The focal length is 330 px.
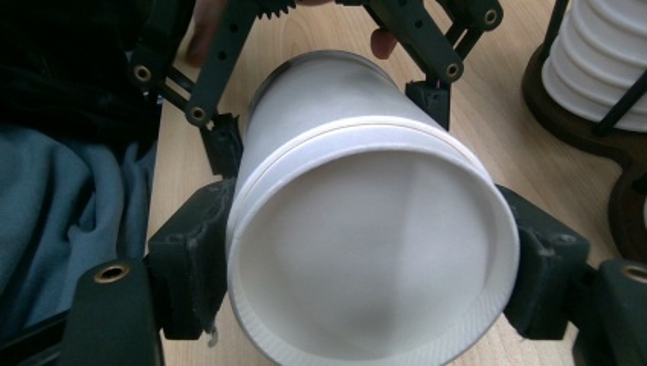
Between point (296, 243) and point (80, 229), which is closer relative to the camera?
point (296, 243)

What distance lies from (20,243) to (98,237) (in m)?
0.040

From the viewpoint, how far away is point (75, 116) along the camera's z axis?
256 mm

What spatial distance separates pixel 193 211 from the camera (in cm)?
7.7

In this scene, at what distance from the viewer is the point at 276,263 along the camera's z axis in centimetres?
6.9

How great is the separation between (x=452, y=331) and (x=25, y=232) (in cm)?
24.0

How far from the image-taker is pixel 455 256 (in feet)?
0.231

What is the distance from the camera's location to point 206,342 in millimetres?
184

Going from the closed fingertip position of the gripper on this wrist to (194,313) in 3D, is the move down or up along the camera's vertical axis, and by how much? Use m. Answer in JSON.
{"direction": "down", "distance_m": 0.021}

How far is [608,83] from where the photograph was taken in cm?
16.7

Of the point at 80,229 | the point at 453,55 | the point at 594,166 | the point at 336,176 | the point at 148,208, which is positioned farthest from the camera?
the point at 148,208

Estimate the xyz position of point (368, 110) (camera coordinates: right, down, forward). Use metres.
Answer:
(0.009, -0.015, 0.068)

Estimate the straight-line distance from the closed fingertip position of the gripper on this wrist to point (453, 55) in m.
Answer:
0.071

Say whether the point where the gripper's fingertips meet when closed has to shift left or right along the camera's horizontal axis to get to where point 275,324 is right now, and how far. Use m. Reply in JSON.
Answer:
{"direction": "left", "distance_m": 0.019}

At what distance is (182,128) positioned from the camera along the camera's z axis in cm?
27.3

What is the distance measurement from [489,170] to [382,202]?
16.4 cm

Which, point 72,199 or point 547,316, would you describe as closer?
point 547,316

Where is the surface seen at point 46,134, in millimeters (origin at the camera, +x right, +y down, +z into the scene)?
(-213, -37, 253)

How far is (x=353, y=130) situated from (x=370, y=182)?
0.034 feet

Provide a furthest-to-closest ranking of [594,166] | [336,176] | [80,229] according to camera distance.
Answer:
[80,229] → [594,166] → [336,176]

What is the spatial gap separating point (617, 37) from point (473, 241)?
0.157 metres

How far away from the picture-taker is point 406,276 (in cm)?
7.1

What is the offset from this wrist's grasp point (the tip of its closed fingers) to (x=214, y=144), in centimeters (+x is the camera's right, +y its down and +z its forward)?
(-5.5, -2.3, 2.8)

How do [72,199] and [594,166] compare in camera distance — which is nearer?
[594,166]

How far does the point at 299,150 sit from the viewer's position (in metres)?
0.063

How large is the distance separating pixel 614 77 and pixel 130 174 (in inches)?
12.49

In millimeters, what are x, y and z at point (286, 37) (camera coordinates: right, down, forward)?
(-34, -134, 304)
